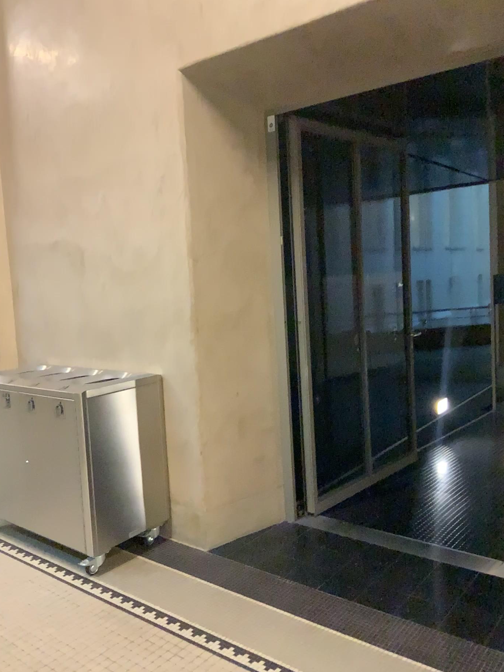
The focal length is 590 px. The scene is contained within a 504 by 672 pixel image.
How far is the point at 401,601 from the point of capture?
9.04 ft

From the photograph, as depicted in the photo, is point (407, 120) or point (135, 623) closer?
point (135, 623)

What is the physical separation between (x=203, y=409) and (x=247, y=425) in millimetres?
351

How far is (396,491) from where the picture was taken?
4.20 m

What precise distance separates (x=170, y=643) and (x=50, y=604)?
2.33 feet

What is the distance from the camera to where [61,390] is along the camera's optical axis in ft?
10.4

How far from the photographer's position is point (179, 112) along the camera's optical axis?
3.15 metres

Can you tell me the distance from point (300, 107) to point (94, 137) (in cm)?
129

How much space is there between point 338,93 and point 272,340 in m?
1.48

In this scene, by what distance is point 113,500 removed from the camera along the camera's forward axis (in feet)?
10.6

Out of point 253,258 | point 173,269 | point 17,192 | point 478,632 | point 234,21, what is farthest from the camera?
point 17,192

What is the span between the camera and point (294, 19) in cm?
265

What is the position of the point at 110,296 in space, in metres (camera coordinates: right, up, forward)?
(-0.90, 0.25, 3.70)

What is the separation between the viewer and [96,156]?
143 inches

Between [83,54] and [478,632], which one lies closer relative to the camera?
[478,632]

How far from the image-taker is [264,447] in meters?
3.65

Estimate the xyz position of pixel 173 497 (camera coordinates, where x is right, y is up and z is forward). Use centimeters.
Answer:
(-47, -97, 354)

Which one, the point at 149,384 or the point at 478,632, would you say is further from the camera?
the point at 149,384

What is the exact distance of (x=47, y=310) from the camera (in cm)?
414

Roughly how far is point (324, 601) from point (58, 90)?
11.2 ft

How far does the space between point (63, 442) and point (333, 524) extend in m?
1.65

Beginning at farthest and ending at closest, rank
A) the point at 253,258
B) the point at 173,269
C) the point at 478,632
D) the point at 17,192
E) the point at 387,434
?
the point at 387,434 → the point at 17,192 → the point at 253,258 → the point at 173,269 → the point at 478,632

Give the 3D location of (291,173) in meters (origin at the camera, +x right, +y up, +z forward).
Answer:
(0.24, 0.98, 3.52)
